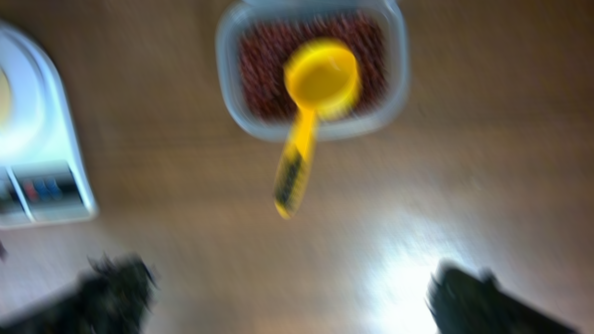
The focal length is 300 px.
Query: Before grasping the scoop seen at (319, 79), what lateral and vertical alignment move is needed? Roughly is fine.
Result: right by 22 mm; up by 30 mm
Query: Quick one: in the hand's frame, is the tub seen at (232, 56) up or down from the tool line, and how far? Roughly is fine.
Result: up by 49 mm
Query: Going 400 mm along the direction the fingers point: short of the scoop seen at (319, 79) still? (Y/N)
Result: N
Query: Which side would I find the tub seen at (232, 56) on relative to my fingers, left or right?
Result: left
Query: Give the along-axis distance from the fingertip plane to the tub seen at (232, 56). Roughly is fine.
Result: roughly 212 mm
